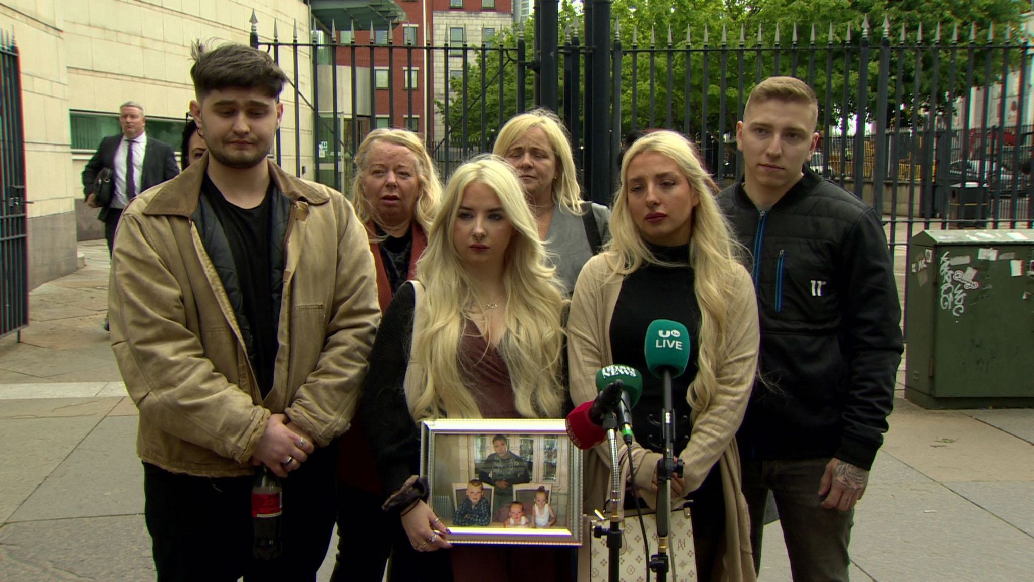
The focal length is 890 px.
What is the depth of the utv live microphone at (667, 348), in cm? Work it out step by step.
Edges: (672, 320), (672, 376)
Physical size parallel to the image plane ≈ 13.3 cm
Size in the image = 376 − 320 = 56 px
Distance from the camera = focal length × physical size ÷ size in the image = 890 × 13.3 ÷ 56 = 211.4 cm
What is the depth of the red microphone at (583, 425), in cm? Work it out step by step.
Edges: (576, 406), (592, 447)
Physical size parallel to the image plane ≈ 9.9 cm
Size in the image = √((592 − 576)² + (447 − 406)²) = 44 px
Distance from the camera = focal length × physical size ÷ size in the image = 890 × 9.9 ÷ 44 = 200.2 cm
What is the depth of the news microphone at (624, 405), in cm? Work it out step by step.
Edges: (623, 364), (624, 437)
Physical size parallel to the image plane ≈ 16.1 cm
Size in the image = √((624 − 623)² + (437 − 364)²) = 73 px
Distance from the camera = focal length × physical size ÷ size in the image = 890 × 16.1 ÷ 73 = 196.3 cm
